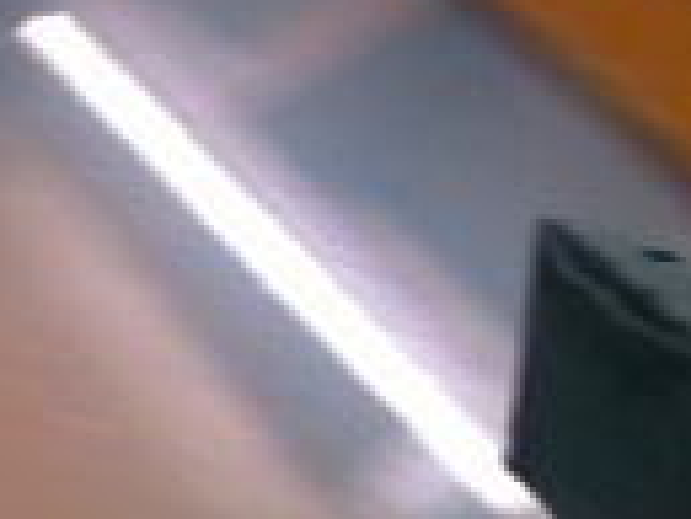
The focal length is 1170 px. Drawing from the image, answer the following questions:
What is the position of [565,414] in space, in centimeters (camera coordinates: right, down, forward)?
(1.7, 1.3, 10.1)

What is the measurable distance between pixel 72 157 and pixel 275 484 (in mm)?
79

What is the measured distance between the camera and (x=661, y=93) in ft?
0.793

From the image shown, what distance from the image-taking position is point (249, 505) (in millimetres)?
206

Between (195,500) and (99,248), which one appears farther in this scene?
(99,248)

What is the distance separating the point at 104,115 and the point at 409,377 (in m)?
0.082

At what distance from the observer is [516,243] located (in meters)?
0.228

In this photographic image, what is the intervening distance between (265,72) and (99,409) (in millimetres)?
79

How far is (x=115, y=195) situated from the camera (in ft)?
0.758

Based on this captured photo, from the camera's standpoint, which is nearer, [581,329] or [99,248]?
[581,329]

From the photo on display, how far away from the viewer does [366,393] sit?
215 millimetres

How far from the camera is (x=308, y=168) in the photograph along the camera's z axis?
9.22 inches

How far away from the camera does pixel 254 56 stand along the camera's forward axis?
0.246 metres

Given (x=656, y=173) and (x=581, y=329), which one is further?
(x=656, y=173)

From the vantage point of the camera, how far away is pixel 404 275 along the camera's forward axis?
22.5 centimetres

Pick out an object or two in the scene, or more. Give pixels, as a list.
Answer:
- glass (2,387)

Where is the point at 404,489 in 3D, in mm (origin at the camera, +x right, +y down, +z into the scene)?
(9, 39, 208)
